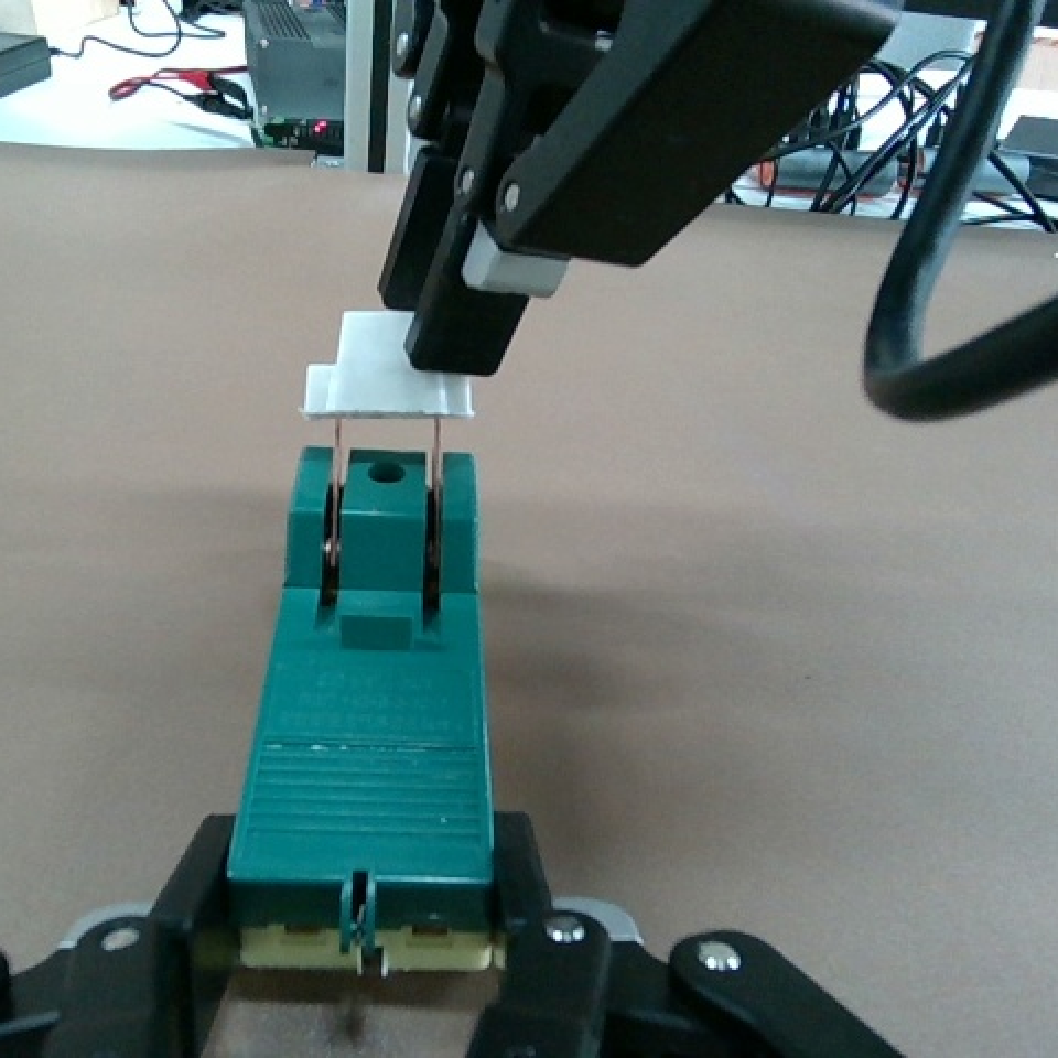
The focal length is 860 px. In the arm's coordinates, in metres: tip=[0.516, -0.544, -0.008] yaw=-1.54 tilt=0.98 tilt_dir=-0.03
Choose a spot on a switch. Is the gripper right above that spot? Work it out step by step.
Switch: pixel (371, 728)
Going straight down, the gripper lands at: (367, 861)
Error right in the picture ≈ -0.001 m
Error up in the picture ≈ 0.009 m
Picture right, in the arm's axes = (cos(yaw), sin(yaw)) = (cos(-1.54), sin(-1.54)) = (0.031, -1.000)
Picture up, in the arm's axes = (-sin(yaw), cos(yaw)) = (1.000, 0.031)
Move = error right × picture right + error up × picture up = -0.001 × (0.031, -1.000) + 0.009 × (1.000, 0.031) = (0.009, 0.001) m
New position = tip + move = (0.516, -0.544) + (0.009, 0.001) = (0.525, -0.543) m
Distance to move = √(0.009² + 0.001²) = 0.009 m
Lined up (within 0.02 m)? 0.009 < 0.02, so yes
